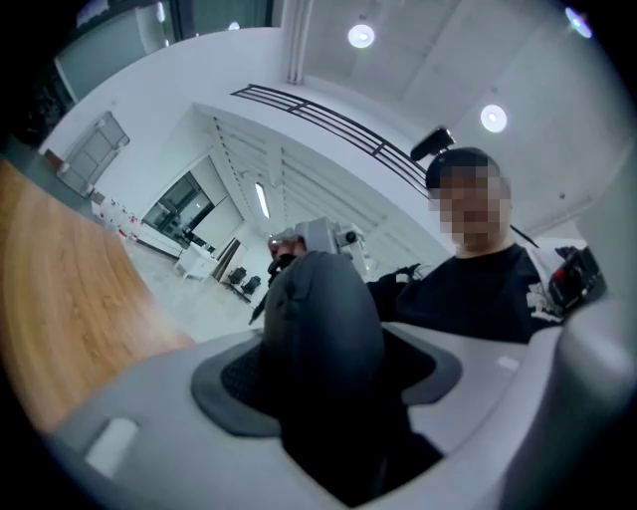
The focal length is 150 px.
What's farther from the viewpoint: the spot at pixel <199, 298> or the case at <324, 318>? The spot at pixel <199, 298>.
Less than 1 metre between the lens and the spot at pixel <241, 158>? No
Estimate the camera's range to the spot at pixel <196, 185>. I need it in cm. Its depth is about 261.7 centimetres.
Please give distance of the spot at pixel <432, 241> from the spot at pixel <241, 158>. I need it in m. I get 3.449 metres.
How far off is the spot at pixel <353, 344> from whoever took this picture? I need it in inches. About 2.7 inches from the camera.
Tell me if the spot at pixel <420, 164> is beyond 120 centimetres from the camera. Yes
